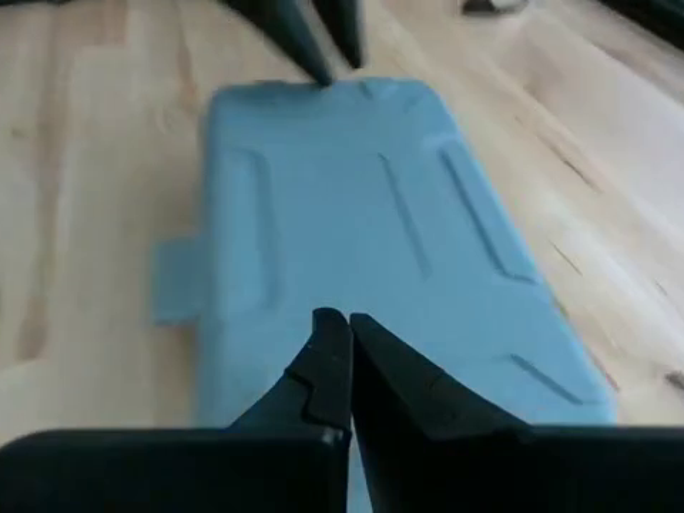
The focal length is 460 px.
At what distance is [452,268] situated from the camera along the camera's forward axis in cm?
14.8

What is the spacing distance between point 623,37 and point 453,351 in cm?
36.9

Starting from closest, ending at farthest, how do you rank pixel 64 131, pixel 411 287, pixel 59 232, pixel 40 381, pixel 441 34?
pixel 411 287 → pixel 40 381 → pixel 59 232 → pixel 64 131 → pixel 441 34

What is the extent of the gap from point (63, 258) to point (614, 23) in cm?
44.4

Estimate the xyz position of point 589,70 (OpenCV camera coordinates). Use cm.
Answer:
(17.7, -13.4, 34.6)

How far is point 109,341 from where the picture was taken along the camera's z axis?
190mm

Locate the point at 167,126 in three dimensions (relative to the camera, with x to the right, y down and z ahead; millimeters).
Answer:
(-112, -84, 290)

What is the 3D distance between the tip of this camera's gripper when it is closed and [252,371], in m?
0.032

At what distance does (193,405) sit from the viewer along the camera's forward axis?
174 millimetres

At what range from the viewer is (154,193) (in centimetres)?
24.9

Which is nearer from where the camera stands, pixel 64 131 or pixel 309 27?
pixel 309 27

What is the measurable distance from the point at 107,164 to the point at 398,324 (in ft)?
0.703

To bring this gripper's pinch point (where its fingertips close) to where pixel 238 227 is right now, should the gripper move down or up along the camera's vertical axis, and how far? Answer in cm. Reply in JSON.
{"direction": "up", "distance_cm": 2.9}

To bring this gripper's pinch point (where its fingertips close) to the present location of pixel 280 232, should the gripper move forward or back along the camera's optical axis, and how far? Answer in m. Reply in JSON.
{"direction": "forward", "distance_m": 0.044}

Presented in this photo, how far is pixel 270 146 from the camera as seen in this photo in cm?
18.2

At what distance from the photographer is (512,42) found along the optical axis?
1.218 feet

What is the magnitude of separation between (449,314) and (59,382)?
153 mm

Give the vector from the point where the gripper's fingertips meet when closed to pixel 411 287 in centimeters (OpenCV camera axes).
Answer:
(1.8, -0.9, 3.3)

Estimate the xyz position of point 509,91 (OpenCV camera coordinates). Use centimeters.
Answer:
(11.3, -11.2, 32.4)

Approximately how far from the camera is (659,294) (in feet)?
0.713

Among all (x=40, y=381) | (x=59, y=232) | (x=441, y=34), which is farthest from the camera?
(x=441, y=34)

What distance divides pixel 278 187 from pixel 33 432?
13.4 cm

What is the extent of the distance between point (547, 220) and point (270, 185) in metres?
0.153

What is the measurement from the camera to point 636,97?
1.059 feet

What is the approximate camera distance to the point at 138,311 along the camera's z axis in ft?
0.658

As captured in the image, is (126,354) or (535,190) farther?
(535,190)
